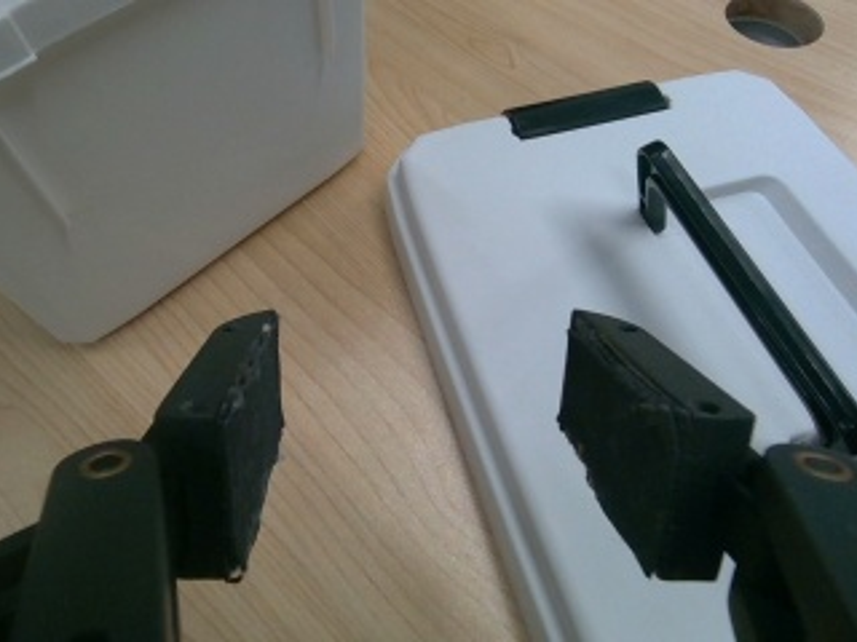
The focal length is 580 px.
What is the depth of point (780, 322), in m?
0.148
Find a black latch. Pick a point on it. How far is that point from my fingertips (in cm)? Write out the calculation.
Where the fingertips would meet: pixel (419, 365), depth ≈ 11.2 cm
Black latch: pixel (587, 108), depth ≈ 24.4 cm
Forward = object depth − fingertip depth = 24.4 − 11.2 = 13.2 cm
Right of the fingertips ≈ 8.2 cm
Down from the fingertips ≈ -9.9 cm
Total distance = √(forward² + right² + down²) = √(13.2² + 8.2² + (-9.9)²) = 18.4 cm
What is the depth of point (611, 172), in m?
0.226
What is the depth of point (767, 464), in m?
0.067
